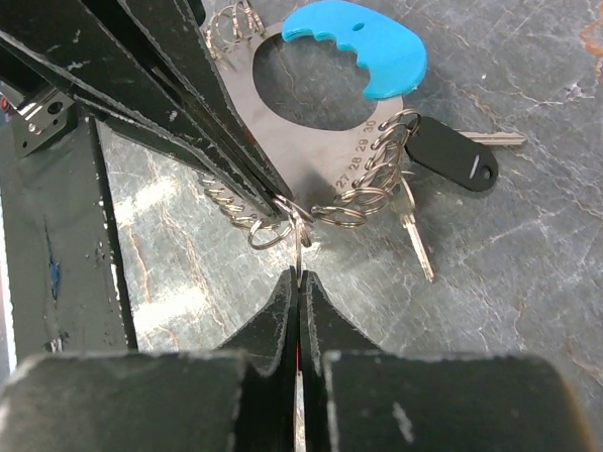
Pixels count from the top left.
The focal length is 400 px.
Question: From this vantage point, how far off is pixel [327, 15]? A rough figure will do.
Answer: Approximately 21 cm

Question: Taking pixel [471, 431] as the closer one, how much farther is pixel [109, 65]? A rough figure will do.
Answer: Approximately 7 cm

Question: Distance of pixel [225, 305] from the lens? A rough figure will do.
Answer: Approximately 23 cm

